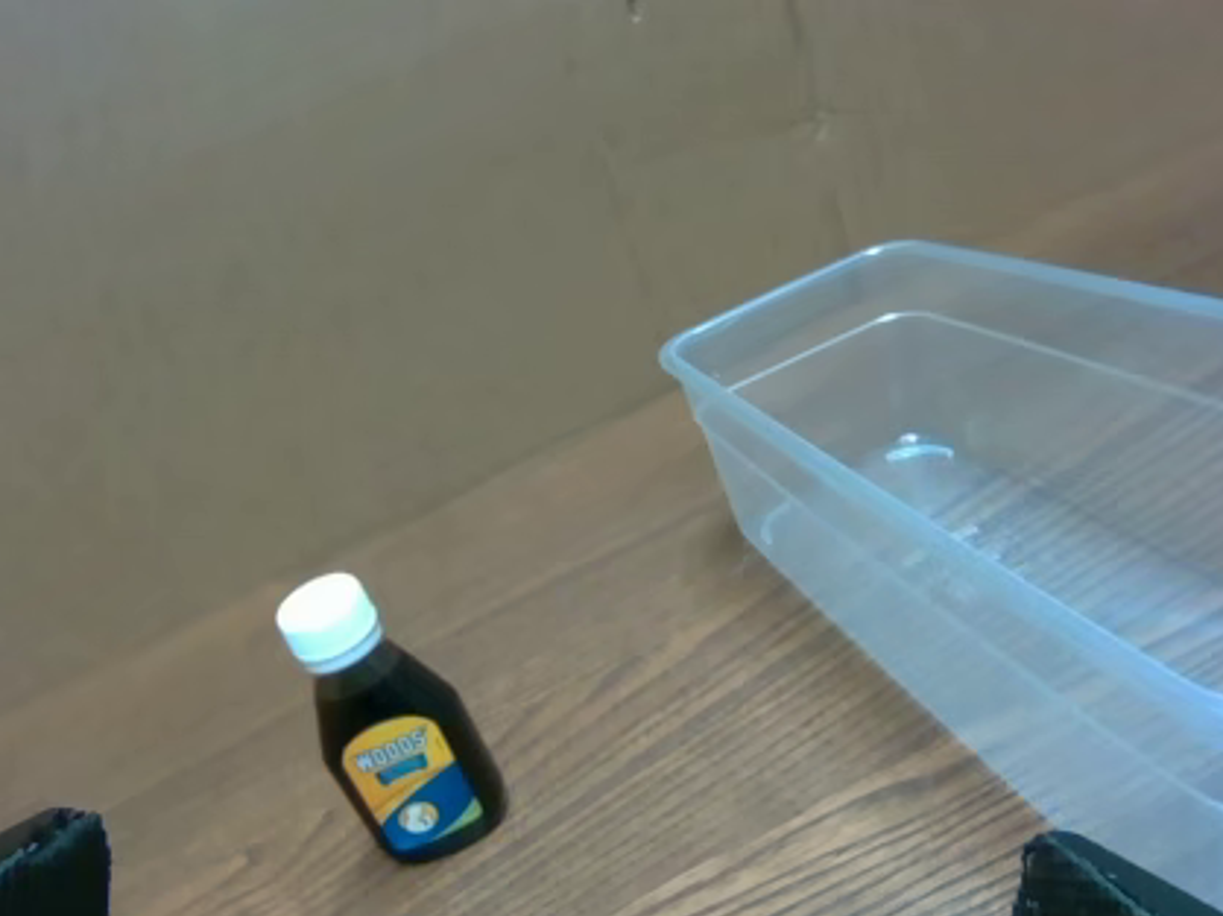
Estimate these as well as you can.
Query: Measured against the bottle @ <411, 762>, does the container @ <1119, 493> sit left or right in the frame?
Result: Right.
Query: Which vertical direction in the frame gets the bottle @ <411, 762> over to the container @ <1119, 493>?
Result: Up.
Query: Estimate the width of the bottle @ <411, 762>: is it above 0.034 m? Return a boolean.
Result: True
